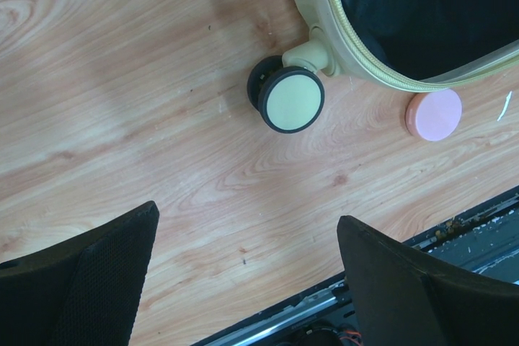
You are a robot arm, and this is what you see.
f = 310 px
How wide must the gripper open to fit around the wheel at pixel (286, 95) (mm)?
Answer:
69
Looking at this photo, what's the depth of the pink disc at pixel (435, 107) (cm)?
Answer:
31
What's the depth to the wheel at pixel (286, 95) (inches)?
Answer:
10
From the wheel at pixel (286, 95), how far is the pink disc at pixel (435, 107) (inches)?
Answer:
7
